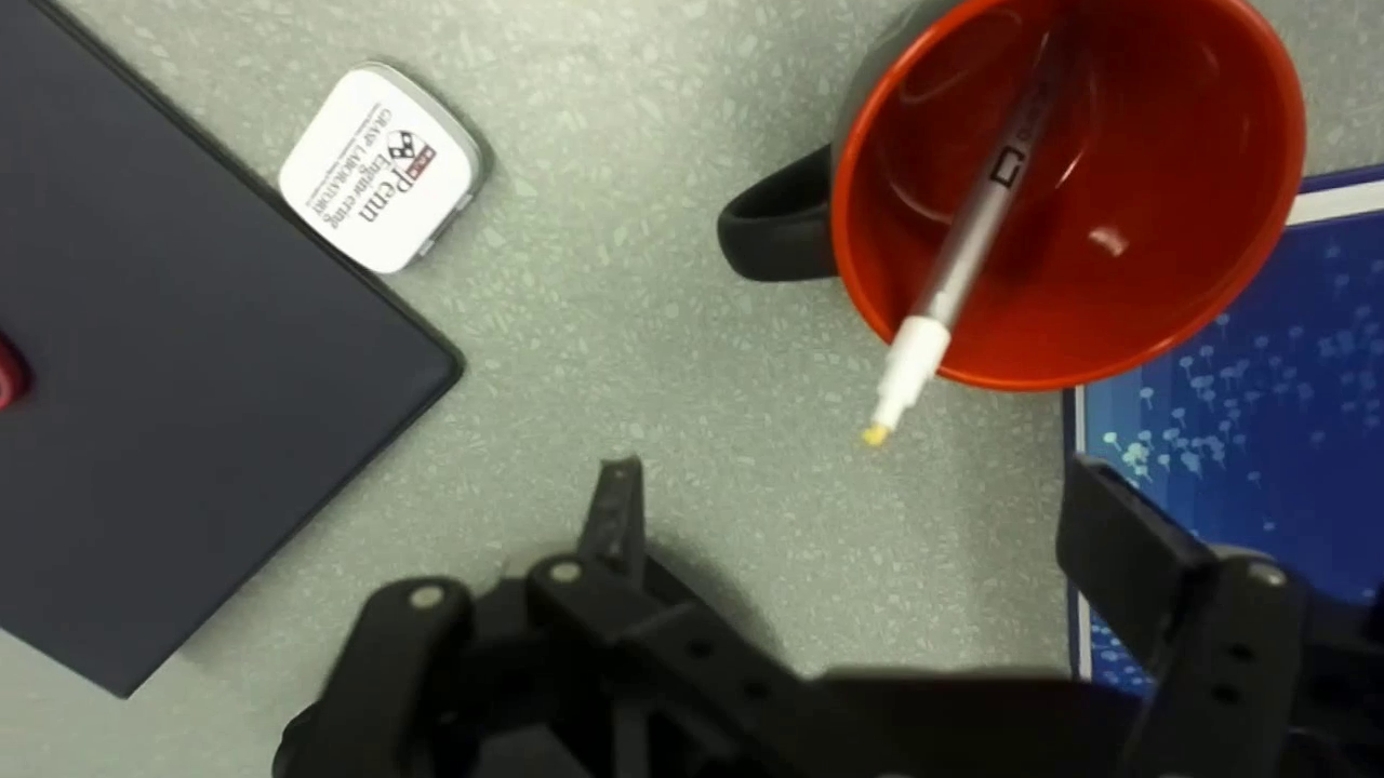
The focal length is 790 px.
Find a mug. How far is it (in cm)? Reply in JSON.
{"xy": [1141, 230], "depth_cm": 18.5}
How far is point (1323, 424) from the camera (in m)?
0.230
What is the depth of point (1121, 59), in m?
0.184
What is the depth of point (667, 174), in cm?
25.2
